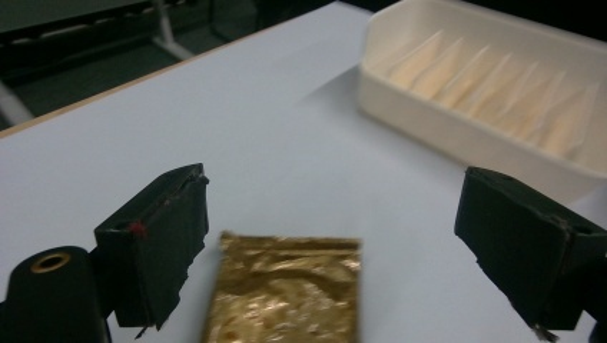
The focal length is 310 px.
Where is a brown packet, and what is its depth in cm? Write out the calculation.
Position in the image: (285, 296)
Opposite edges: (216, 287), (357, 292)
Size in the image = √((357 - 216)² + (292 - 287)²) = 141 px
Actual size ≈ 8.1 cm
Depth = focal length · actual size / size in the image = 310 · 8.1 / 141 = 17.8 cm
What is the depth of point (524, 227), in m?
0.070
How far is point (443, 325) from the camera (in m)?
0.191
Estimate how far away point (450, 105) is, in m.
0.286
